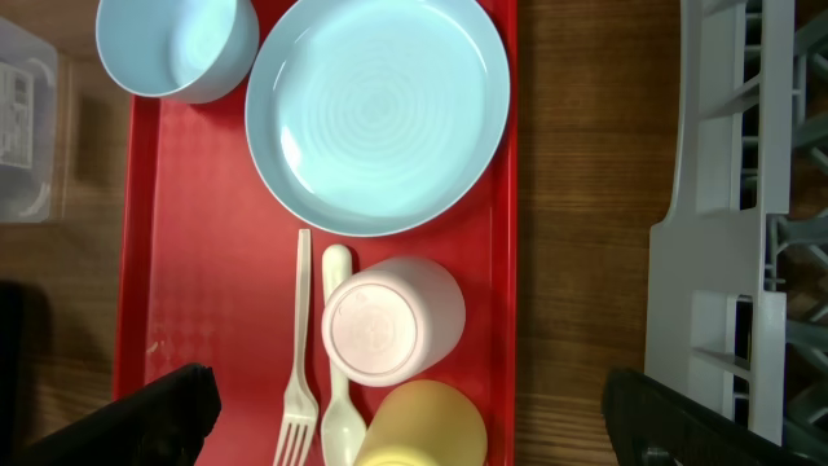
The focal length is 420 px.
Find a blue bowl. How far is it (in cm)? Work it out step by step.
Position in the image: (378, 109)
Opposite edges: (246, 118), (506, 118)
Size in the image = 506 - 246 = 260 px
Actual size ≈ 18.3 cm
Distance from the camera = focal length * actual size / size in the image = 420 * 18.3 / 260 = 29.6 cm
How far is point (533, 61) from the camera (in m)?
0.282
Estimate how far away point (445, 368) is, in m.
0.279
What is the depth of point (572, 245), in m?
0.268
